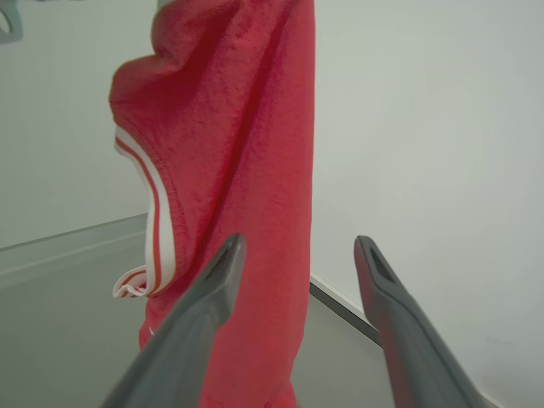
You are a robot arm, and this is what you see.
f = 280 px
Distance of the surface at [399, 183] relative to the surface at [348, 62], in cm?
30.5 centimeters

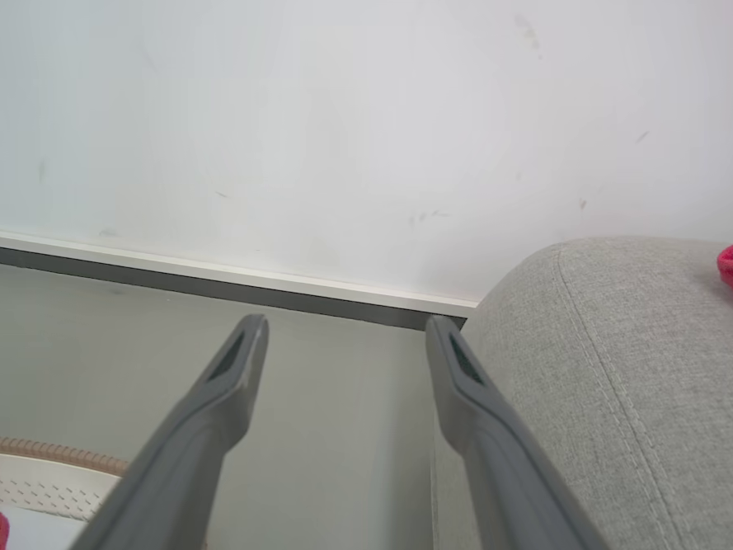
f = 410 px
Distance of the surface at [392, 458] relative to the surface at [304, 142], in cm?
41.1 centimeters

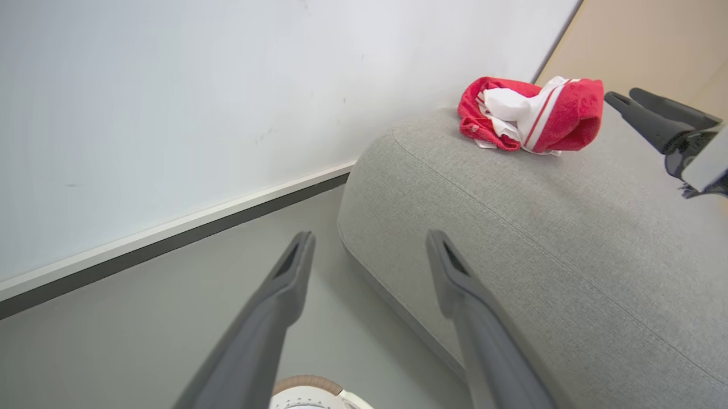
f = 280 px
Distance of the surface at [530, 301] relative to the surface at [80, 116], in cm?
58.3 centimeters

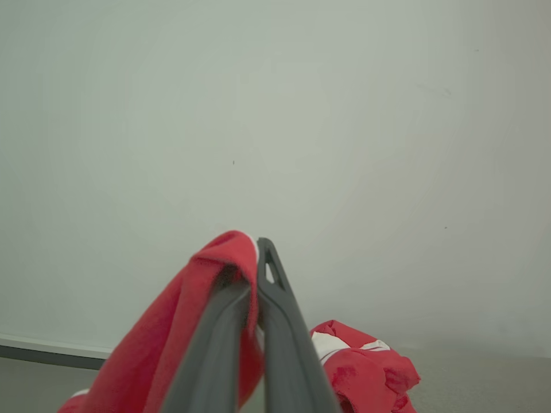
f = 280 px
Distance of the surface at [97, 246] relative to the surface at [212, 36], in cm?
50.5 centimeters

